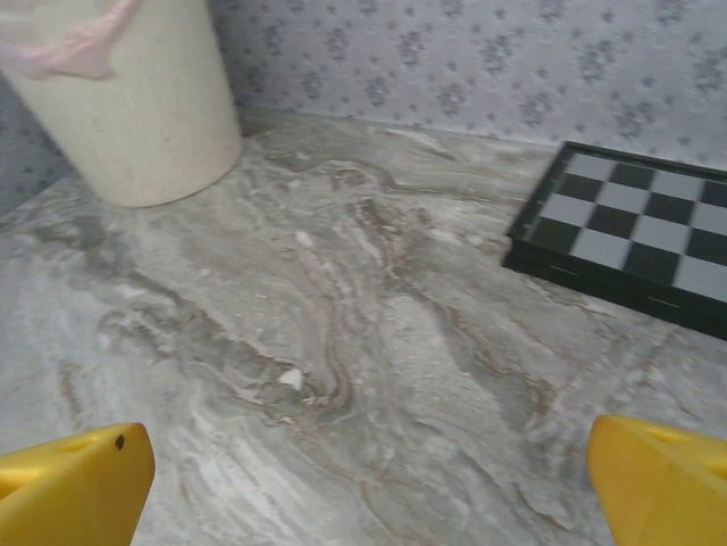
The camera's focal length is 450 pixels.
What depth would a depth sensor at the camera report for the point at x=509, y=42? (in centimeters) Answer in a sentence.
Relative to the camera, the point at x=509, y=42 sits at a depth of 54 cm.
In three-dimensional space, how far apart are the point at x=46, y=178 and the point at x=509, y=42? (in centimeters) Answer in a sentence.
distance from the point at x=46, y=178 to the point at x=509, y=42 is roughly 71 cm
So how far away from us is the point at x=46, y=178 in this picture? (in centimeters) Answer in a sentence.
The point at x=46, y=178 has a depth from the camera of 70 cm.
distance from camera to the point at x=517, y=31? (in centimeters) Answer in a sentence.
The camera is separated from the point at x=517, y=31 by 53 cm.
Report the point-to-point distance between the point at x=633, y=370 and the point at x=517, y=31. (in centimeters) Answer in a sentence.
Taking depth into account, the point at x=633, y=370 and the point at x=517, y=31 are 41 cm apart.
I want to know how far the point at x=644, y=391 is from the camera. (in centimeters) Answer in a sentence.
Seen from the camera, the point at x=644, y=391 lies at a depth of 33 cm.
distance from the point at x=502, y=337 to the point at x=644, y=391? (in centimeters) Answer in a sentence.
The distance of the point at x=502, y=337 from the point at x=644, y=391 is about 11 cm.
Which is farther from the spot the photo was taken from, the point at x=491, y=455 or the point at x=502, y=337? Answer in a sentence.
Comparing the point at x=502, y=337 and the point at x=491, y=455, the more distant object is the point at x=502, y=337.
